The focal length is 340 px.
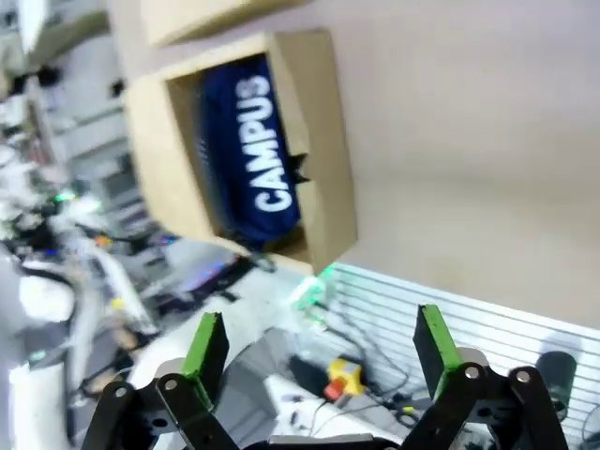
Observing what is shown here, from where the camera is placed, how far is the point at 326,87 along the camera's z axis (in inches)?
12.16

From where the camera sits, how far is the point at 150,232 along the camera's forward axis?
2130 mm

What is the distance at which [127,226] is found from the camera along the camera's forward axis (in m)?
2.065

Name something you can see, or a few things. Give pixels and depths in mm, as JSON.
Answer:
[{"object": "box", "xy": [334, 142], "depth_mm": 334}, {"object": "pencil case", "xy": [253, 142], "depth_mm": 372}]

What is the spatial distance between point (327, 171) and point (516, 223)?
18.9cm

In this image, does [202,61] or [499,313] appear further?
[499,313]

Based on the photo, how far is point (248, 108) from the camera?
35.6 centimetres

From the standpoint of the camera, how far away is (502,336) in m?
0.484

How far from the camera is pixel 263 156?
1.234ft

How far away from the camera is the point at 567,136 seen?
204 mm

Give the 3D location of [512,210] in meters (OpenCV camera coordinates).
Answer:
(0.192, -0.019, 0.267)

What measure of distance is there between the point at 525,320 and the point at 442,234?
0.899 ft

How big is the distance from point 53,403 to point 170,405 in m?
0.641

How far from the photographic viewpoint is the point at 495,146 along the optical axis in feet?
0.826

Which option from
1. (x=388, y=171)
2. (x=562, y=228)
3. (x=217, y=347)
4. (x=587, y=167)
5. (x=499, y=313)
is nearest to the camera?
(x=217, y=347)

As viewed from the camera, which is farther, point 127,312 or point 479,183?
point 127,312

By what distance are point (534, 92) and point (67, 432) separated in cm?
84.1

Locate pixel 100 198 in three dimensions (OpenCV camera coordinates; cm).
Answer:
(-122.7, -20.5, 184.5)
